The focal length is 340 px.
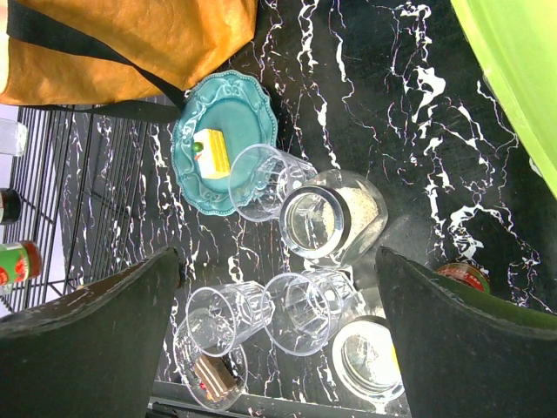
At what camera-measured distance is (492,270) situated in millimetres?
324

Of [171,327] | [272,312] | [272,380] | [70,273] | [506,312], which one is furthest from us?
[70,273]

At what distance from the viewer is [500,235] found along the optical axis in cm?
31.9

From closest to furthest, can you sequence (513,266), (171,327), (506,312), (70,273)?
1. (506,312)
2. (513,266)
3. (171,327)
4. (70,273)

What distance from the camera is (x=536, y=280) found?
305mm

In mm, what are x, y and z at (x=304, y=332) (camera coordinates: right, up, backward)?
(25, -134, -383)

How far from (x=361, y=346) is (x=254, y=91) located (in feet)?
1.097

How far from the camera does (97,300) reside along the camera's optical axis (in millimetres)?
87

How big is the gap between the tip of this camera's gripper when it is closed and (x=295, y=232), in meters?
0.177

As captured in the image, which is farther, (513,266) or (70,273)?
(70,273)

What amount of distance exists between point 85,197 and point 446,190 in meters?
0.720

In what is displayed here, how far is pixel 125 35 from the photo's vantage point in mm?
406

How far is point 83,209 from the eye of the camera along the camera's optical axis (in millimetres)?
749

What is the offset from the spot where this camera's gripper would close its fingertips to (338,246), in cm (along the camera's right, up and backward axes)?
(5.3, -1.1, -15.5)

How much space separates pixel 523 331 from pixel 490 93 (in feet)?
1.093

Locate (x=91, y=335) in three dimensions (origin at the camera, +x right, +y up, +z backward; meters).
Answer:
(-0.045, -0.029, -0.080)

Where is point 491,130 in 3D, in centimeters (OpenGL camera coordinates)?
(20.0, 7.9, -32.3)

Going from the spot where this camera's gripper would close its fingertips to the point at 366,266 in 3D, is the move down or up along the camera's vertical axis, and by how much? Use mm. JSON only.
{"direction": "down", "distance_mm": 42}

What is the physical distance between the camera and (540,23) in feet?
0.979

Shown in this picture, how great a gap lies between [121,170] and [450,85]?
58.5cm

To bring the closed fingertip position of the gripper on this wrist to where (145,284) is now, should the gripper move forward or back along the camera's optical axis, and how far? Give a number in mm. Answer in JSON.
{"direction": "back", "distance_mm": 37}

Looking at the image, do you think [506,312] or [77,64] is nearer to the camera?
[506,312]

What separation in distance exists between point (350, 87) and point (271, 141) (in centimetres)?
11.4

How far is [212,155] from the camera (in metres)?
0.470

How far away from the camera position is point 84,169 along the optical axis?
734 mm

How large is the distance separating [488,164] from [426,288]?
28.4 cm
